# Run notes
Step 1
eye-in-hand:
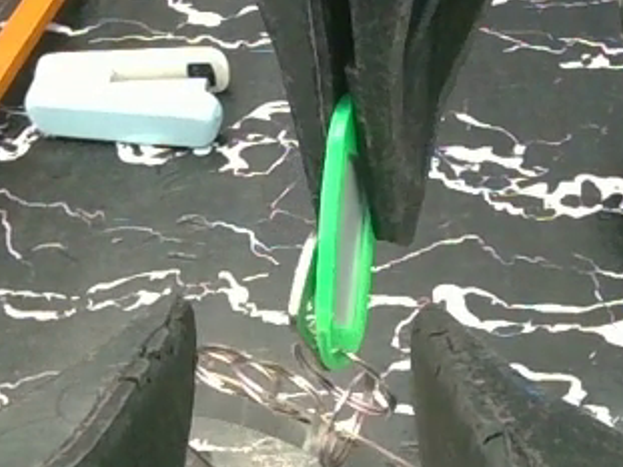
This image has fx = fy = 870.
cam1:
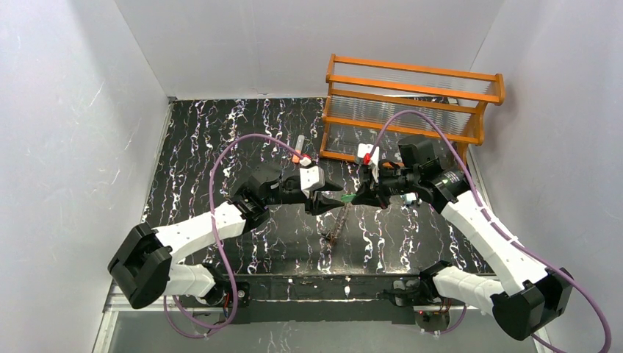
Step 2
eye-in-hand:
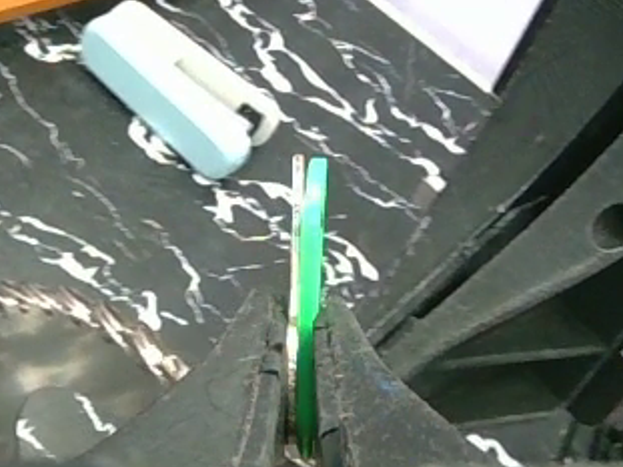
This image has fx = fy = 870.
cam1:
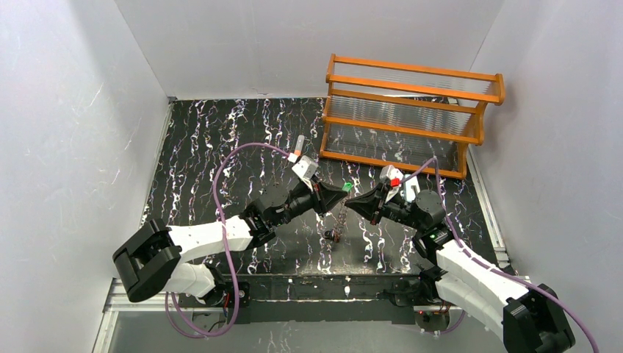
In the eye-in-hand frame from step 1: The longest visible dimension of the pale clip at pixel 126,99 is 10.2 centimetres.
